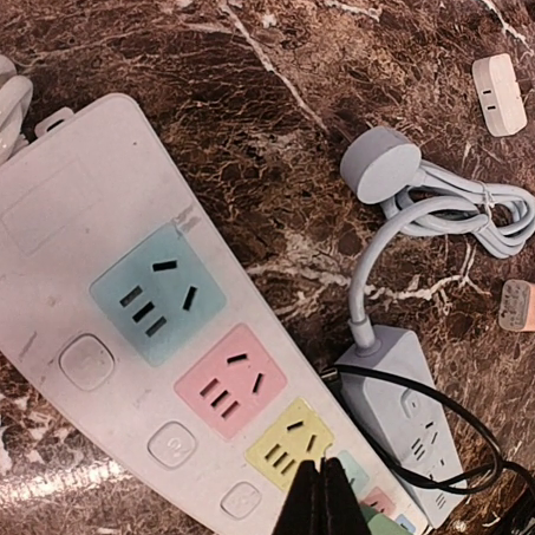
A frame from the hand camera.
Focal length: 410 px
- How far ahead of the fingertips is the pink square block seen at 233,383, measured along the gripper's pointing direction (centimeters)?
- 4.4 centimeters
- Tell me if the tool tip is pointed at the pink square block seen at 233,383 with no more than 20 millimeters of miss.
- No
